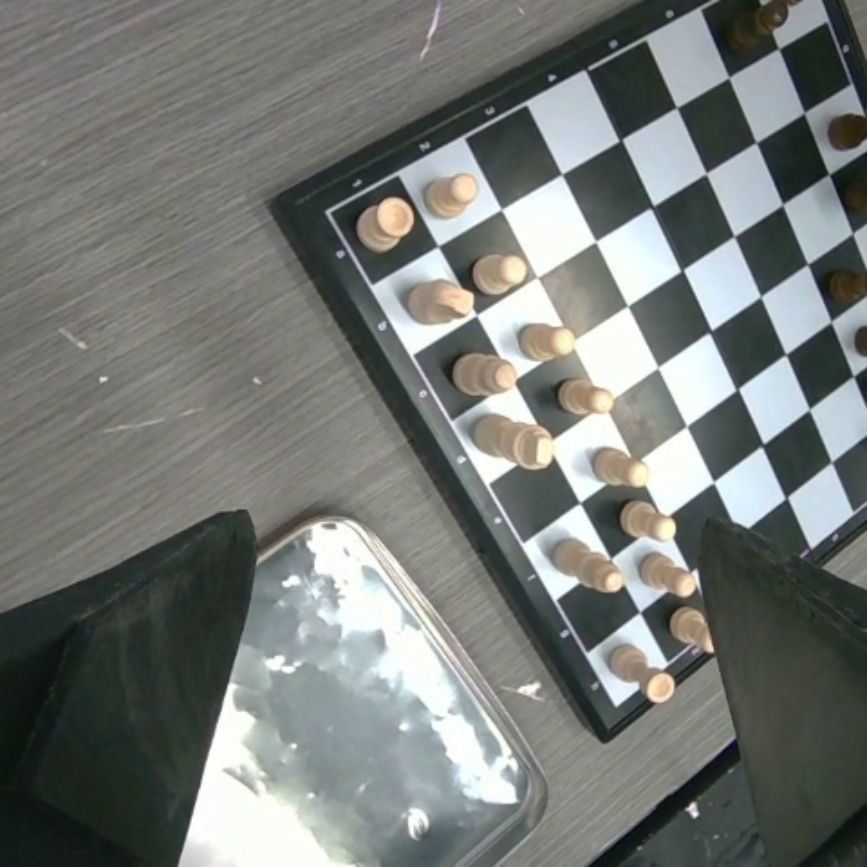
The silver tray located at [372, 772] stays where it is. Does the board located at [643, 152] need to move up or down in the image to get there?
Down.
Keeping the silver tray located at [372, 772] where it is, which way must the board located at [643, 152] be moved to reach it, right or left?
Left.
